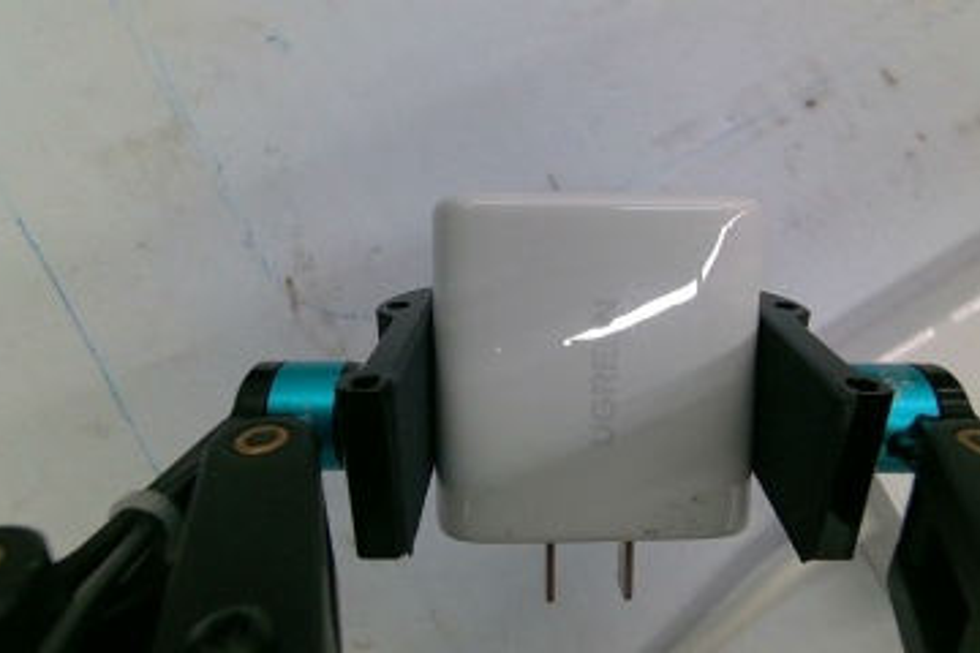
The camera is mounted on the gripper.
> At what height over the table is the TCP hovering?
70 millimetres.
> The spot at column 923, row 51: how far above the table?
0 millimetres.
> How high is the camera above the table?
182 millimetres.
